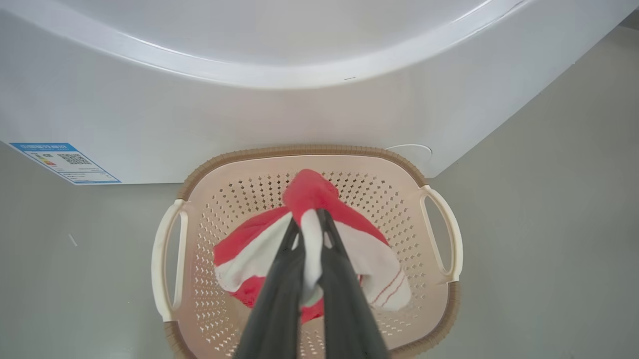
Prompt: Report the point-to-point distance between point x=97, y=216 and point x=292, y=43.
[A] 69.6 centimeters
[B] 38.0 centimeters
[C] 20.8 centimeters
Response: B

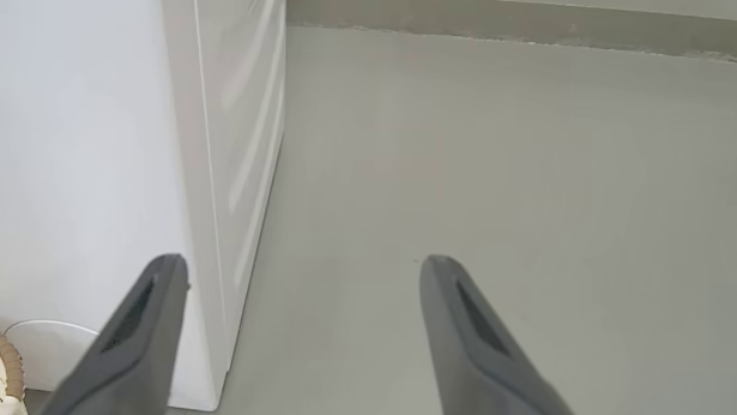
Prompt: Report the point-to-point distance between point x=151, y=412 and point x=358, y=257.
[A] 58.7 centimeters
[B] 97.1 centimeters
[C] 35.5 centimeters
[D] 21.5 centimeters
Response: A

